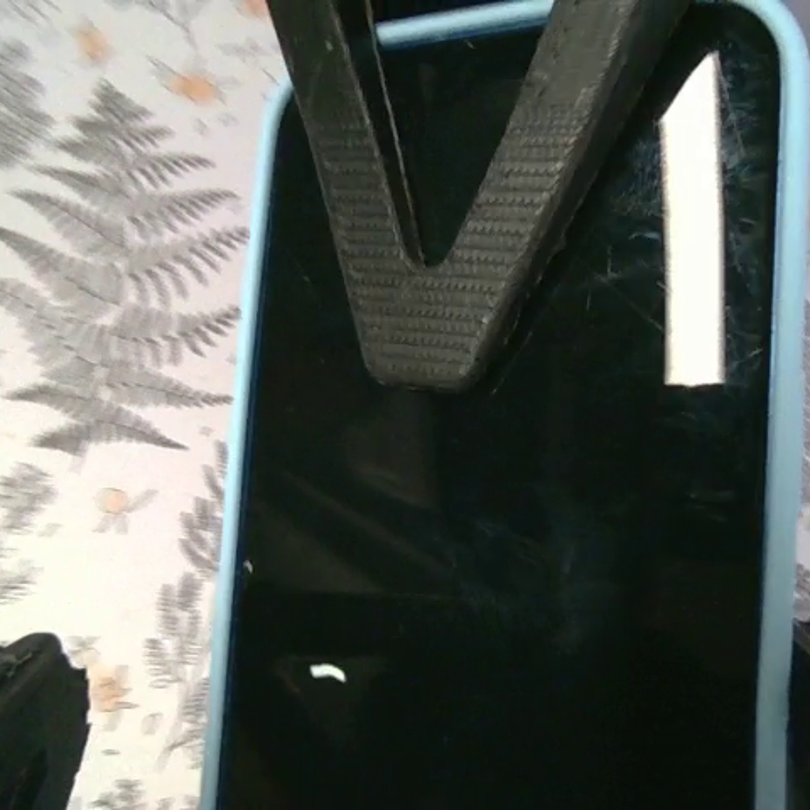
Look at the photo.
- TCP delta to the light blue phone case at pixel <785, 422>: right: 38 mm, up: 37 mm, back: 0 mm
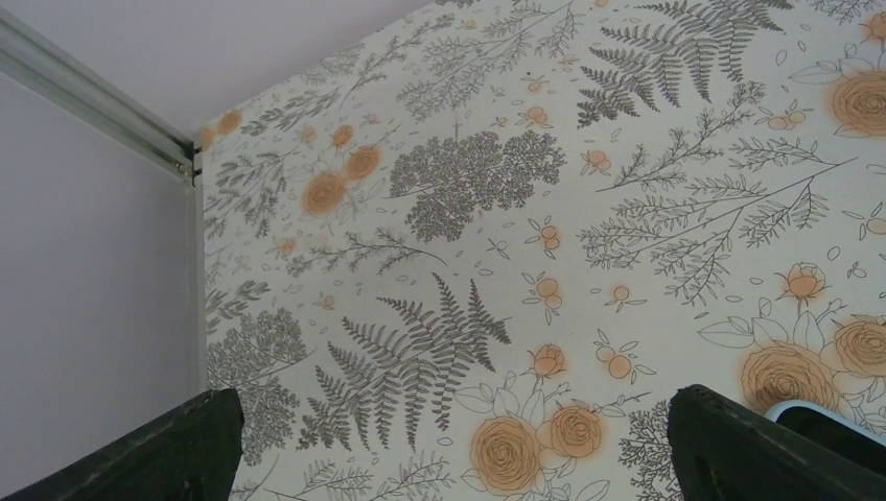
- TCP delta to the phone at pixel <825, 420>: right: 168 mm, down: 83 mm, forward: 80 mm
